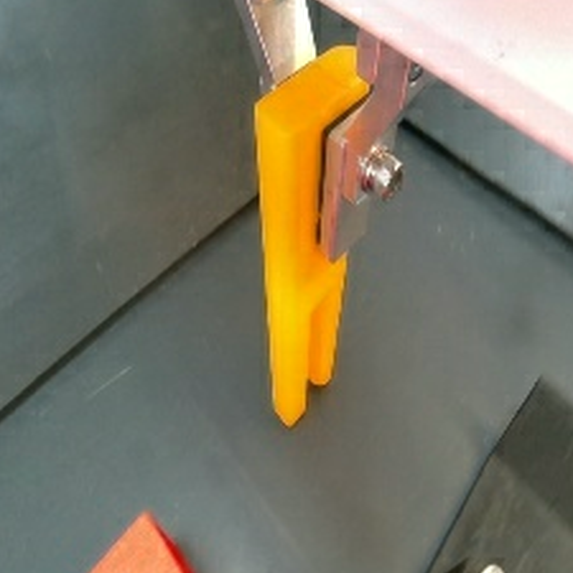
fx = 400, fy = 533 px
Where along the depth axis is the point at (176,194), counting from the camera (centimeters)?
27.6

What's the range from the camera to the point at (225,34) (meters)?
0.289

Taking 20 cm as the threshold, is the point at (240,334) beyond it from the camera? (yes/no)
Yes.

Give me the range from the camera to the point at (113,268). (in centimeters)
25.7

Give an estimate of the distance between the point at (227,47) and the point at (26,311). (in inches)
7.4

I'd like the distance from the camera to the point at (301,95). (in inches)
4.9

